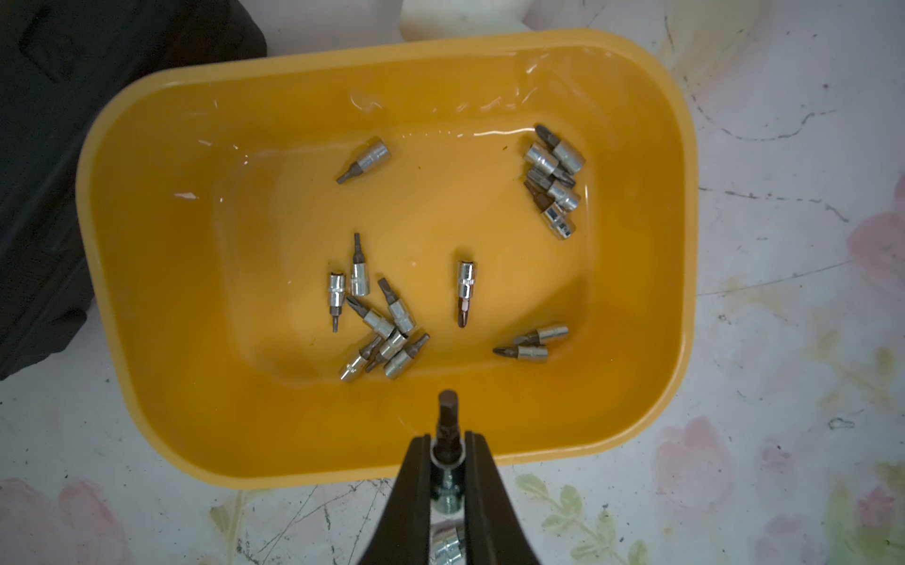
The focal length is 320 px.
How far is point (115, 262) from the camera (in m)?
0.13
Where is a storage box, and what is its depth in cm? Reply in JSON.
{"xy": [196, 391], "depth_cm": 15.9}
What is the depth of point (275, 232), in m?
0.19
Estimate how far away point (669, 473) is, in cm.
21.9
